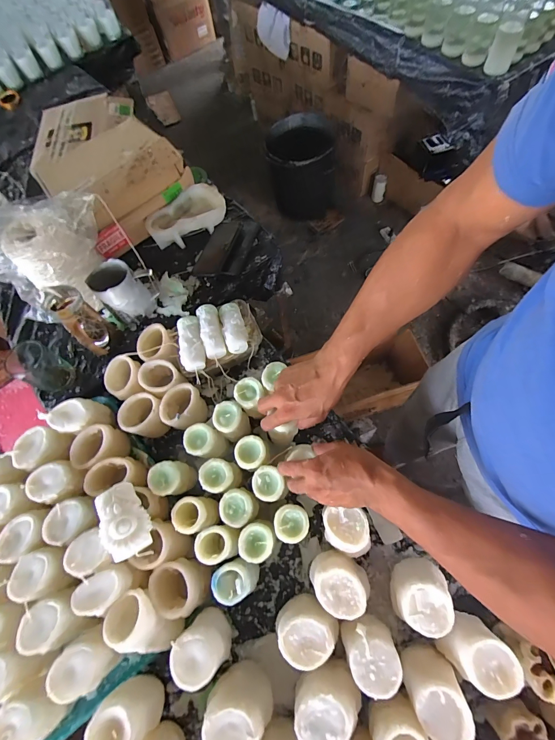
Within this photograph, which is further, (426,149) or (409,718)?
(426,149)

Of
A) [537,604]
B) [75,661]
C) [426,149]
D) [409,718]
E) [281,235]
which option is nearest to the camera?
[537,604]

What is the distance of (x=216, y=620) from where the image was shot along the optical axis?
47.0cm

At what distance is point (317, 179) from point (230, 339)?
125.1cm

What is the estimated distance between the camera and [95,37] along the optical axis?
43.79 inches

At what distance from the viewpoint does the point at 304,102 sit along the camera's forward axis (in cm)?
160.9

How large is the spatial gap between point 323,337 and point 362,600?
107.4 centimetres

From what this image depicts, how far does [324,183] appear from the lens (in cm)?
154.4

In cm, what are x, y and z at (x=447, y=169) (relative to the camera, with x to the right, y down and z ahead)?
(72.7, -85.6, 141.4)

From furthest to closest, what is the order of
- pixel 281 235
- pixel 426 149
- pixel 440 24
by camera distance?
pixel 281 235
pixel 426 149
pixel 440 24

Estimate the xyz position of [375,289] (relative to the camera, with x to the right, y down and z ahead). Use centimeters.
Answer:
(12.0, -9.9, 40.6)

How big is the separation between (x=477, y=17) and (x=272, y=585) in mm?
1514

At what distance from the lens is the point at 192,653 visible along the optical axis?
1.402 ft

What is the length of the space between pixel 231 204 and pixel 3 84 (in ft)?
3.133

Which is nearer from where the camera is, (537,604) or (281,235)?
(537,604)

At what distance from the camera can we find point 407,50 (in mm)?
1072

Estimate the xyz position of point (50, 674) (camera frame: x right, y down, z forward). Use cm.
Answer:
(-29.3, 39.2, 42.6)

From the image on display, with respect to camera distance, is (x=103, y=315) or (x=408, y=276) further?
(x=103, y=315)

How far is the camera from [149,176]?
0.660 m

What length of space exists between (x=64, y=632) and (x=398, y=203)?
188.8 centimetres

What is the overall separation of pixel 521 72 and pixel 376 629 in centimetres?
143.9

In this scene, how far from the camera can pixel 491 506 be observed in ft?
1.519

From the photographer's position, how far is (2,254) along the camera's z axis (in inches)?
22.44
